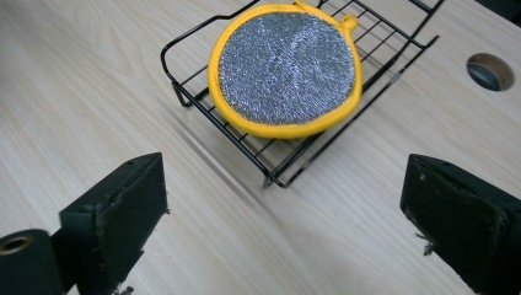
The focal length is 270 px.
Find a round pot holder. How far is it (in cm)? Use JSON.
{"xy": [284, 68], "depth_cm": 20.2}
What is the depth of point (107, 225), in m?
0.061
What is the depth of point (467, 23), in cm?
30.5
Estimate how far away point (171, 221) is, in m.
0.214
